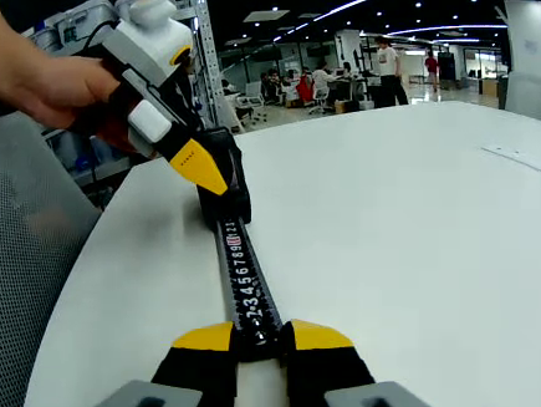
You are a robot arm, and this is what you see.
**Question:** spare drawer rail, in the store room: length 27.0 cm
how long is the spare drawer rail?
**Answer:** The spare drawer rail is 27.0 cm long.

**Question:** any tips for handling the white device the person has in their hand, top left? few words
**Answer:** Grip the body, keep fingers off the jaws

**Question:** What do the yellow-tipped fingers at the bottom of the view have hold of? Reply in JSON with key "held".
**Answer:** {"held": "end of a black tape measure blade"}

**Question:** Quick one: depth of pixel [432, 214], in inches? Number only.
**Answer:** 7.8

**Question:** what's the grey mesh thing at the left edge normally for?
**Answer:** It looks like part of an office chair, which is for sitting on.

